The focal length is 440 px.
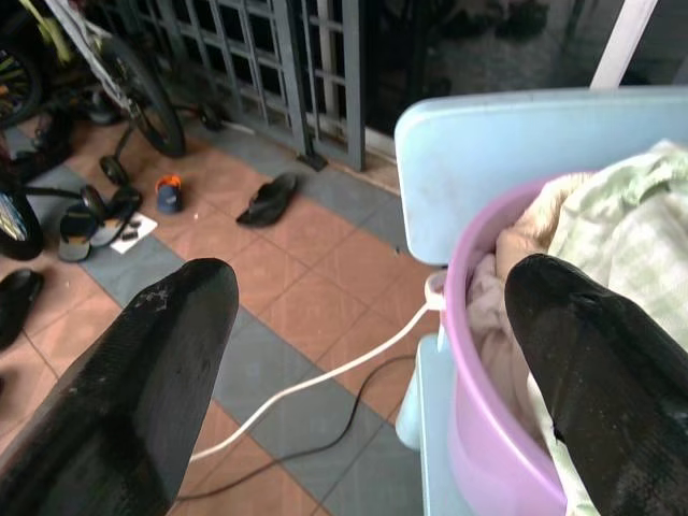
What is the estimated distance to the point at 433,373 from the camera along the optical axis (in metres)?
0.581

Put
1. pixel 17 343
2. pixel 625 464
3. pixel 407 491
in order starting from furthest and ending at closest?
pixel 17 343, pixel 407 491, pixel 625 464

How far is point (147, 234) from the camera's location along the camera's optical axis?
112.7cm

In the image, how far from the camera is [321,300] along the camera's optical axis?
0.990m

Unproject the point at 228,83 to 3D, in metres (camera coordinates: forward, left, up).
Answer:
(1.302, 0.358, 0.528)

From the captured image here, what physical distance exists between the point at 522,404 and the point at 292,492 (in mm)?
630

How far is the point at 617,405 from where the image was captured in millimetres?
66

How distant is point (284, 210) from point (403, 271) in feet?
1.185

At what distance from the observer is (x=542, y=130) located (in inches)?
15.13

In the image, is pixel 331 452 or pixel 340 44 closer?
pixel 331 452

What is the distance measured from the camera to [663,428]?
0.058 meters

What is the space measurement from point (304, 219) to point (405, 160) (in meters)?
0.736

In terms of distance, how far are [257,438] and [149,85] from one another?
90.7 cm

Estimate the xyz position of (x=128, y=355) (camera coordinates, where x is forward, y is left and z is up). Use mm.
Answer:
(61, 31, -14)

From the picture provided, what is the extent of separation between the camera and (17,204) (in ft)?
3.456

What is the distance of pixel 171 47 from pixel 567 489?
1.550 meters

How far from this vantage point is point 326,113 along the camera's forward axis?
119.3 cm

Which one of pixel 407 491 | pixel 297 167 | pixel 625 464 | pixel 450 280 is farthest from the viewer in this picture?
pixel 297 167

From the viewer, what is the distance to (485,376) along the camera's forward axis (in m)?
0.268

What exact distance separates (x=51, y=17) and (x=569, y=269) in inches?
69.76

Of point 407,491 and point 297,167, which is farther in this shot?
point 297,167

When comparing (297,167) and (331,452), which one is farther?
(297,167)

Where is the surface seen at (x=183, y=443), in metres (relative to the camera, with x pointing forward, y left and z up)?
(0.074, 0.028, -0.032)
